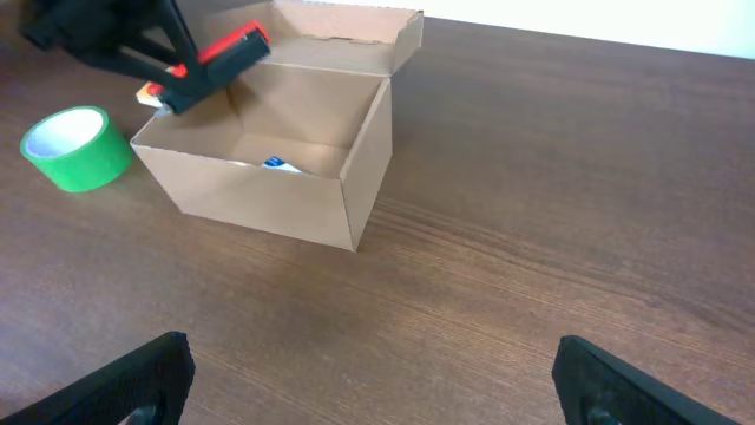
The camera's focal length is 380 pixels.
Please say whether the green tape lies to the right of the robot's hand. True or false?
false
